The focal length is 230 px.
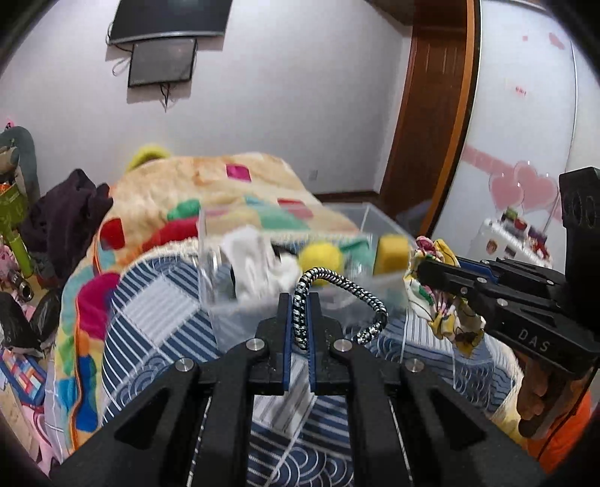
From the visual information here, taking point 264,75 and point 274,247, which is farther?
point 264,75

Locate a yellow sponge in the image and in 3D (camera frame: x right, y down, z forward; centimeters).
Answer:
[392, 251], at (9.3, 0.9, 22.3)

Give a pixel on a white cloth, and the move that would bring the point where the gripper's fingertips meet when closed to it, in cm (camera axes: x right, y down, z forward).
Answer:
[251,251], offset (-4.7, -2.6, 8.6)

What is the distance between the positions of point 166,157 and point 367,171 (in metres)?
1.854

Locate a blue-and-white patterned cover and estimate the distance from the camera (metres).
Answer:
(150,318), 0.195 metres

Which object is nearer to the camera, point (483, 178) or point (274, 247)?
point (274, 247)

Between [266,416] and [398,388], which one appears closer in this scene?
[398,388]

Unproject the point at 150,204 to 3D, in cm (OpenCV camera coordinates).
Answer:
(-40.9, -10.2, 52.6)

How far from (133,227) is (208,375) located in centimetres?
57.5

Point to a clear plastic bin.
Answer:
(225, 292)

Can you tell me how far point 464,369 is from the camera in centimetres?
19.2

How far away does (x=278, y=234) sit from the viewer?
36.7 cm

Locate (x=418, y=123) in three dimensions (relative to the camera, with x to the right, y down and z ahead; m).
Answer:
(1.092, -1.104, 1.741)

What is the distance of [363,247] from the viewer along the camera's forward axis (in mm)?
324

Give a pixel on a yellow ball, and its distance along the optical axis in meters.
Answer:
[321,256], 0.227 meters

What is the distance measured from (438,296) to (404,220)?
70.71 inches

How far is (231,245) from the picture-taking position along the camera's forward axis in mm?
209

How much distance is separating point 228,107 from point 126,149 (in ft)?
2.325

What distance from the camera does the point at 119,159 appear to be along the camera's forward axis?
1.030m

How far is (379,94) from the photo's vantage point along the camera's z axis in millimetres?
1757

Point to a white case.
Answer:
[506,239]

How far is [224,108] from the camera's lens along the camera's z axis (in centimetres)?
124.6

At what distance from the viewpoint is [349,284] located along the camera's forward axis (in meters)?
0.144
